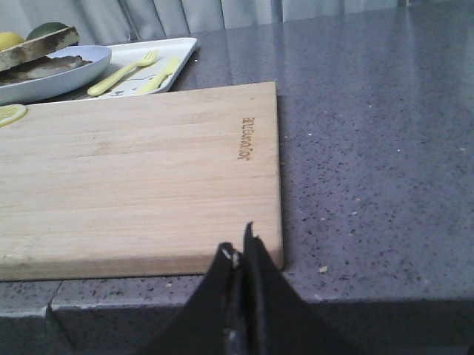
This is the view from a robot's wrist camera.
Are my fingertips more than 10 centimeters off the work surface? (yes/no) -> No
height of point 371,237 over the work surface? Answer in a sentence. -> Its height is 0.0 centimeters.
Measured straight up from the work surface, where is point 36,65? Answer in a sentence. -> Its height is 4.4 centimeters.
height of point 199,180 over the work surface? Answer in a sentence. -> It's 1.6 centimeters up.
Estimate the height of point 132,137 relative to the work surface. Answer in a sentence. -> Its height is 1.5 centimeters.
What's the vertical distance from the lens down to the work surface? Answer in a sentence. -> The camera is at 14.7 centimeters.
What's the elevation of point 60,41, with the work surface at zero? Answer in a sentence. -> Its height is 6.5 centimeters.
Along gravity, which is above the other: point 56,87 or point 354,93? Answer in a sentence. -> It's point 56,87.
